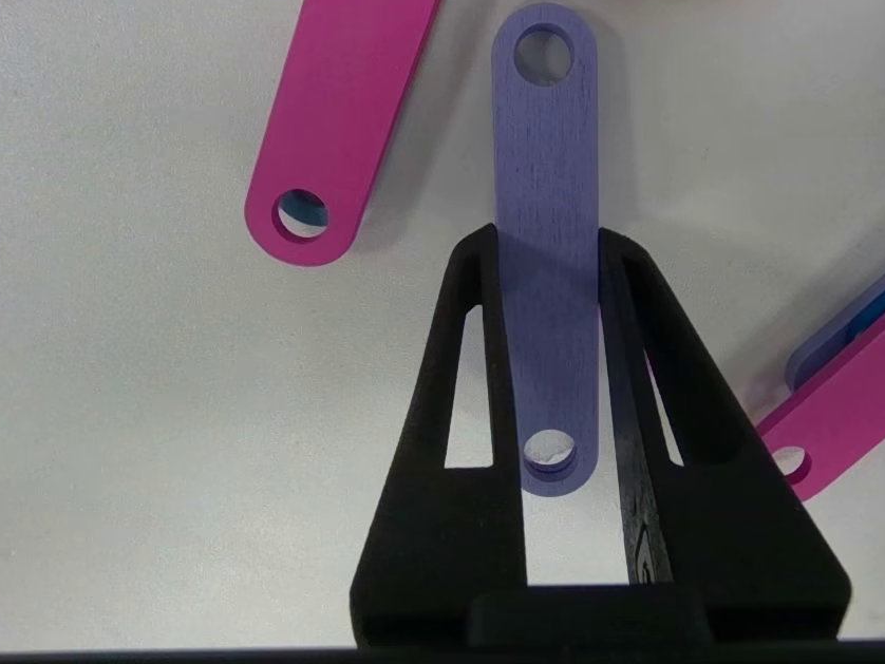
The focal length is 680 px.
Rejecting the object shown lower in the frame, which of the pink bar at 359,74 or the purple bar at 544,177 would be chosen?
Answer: the pink bar
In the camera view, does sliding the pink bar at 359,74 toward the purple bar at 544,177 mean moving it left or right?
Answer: right
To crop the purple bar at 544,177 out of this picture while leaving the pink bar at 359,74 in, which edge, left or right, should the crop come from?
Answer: right
